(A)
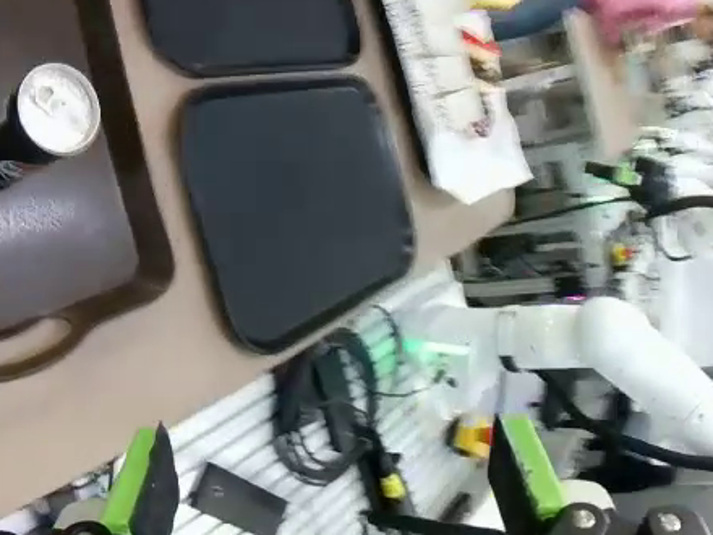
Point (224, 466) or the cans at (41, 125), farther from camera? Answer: The more distant is point (224, 466).
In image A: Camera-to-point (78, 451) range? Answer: Around 39.8cm.
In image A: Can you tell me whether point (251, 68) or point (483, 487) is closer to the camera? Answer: That would be point (251, 68).
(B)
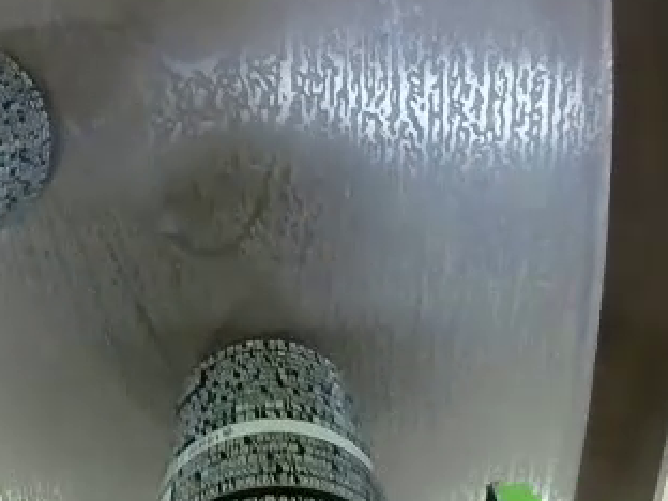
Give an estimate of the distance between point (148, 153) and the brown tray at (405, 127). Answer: I get 6.8cm.
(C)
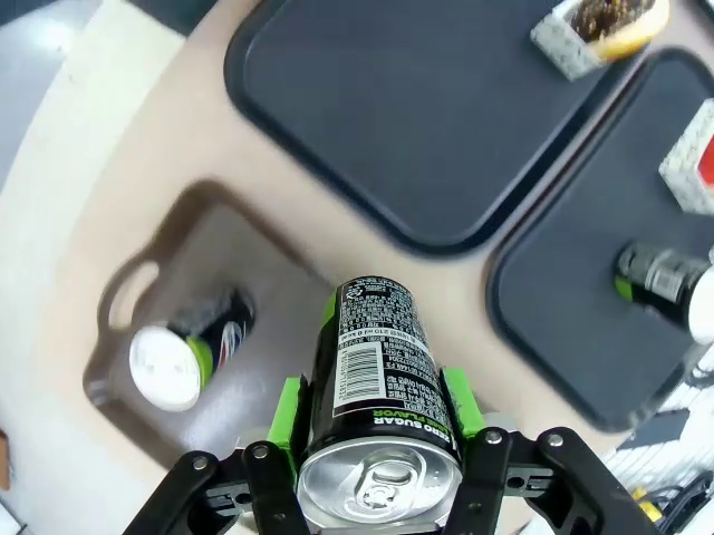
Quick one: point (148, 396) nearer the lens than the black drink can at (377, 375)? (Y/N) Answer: N
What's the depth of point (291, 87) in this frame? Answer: Estimated at 28.6cm.
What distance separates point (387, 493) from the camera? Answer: The depth is 10.4cm.
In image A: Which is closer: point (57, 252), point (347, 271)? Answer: It looks like point (57, 252) is nearer.
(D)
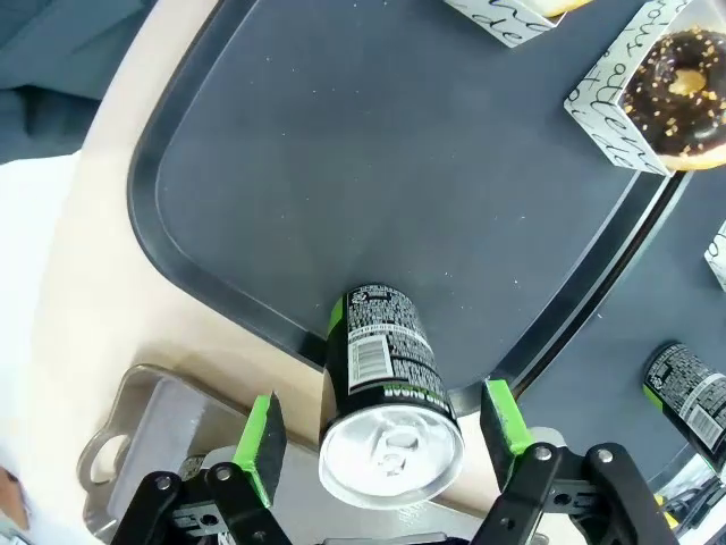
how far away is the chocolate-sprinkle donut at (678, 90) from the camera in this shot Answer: 13.6cm or so.
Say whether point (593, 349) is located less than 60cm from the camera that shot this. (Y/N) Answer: Y
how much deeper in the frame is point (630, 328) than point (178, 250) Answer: About 3.6cm.
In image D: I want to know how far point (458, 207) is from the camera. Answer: Approximately 21.6cm.
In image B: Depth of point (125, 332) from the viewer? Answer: 21.0cm from the camera.
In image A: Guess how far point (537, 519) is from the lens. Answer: It's about 9.7cm away.
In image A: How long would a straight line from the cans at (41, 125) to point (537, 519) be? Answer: Around 29.5cm, point to point.
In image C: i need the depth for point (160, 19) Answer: About 27.1cm from the camera.
